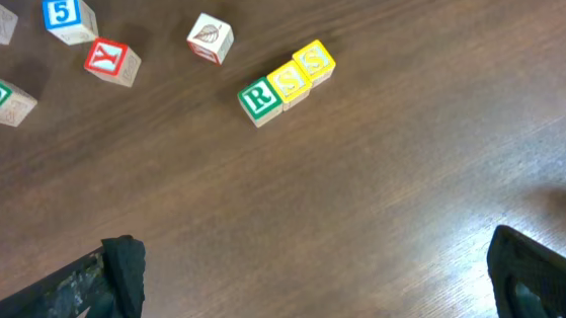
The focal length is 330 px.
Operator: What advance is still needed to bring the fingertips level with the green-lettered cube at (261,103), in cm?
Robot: 20.4 centimeters.
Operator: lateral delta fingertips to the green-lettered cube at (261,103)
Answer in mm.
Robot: 39 millimeters left.
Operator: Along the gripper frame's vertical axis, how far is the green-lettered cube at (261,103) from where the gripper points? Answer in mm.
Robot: 30 millimeters down.
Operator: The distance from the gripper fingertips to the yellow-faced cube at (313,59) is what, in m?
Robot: 0.232 meters.
